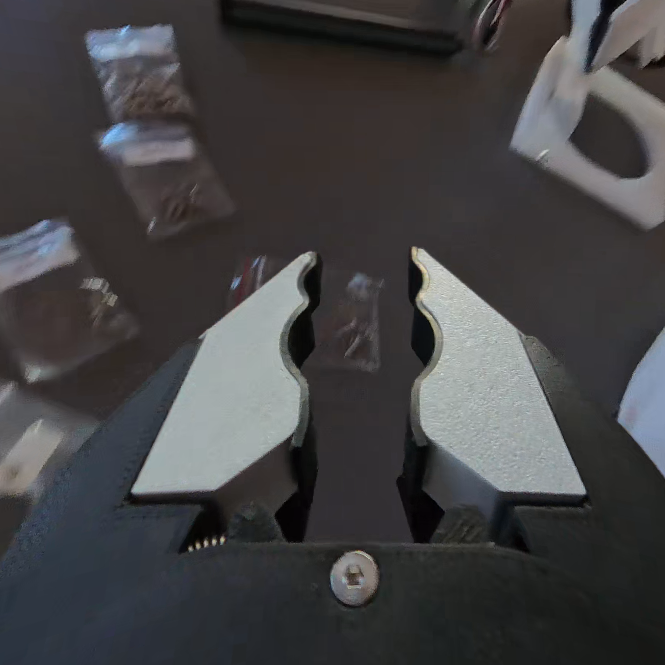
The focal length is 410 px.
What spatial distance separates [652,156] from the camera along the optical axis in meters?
0.273

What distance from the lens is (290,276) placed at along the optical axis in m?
0.118

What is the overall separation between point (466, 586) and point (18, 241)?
0.206 m

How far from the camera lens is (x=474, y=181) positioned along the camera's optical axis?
24.2cm

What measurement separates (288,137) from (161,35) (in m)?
0.088

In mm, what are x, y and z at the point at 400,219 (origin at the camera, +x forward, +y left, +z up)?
(223, -40, 65)

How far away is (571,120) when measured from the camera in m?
0.265

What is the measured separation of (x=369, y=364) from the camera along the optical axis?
198mm

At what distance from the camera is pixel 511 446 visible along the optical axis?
0.070 metres

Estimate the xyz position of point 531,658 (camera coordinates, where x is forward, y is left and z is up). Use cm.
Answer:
(4.6, -2.2, -3.4)

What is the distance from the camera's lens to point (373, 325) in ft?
0.668

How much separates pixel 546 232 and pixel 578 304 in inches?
1.93

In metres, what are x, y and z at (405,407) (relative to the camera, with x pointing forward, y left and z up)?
(0.196, -0.036, -0.034)

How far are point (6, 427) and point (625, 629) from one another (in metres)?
0.168

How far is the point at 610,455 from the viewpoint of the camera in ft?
0.219

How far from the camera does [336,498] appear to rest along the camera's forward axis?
181 mm
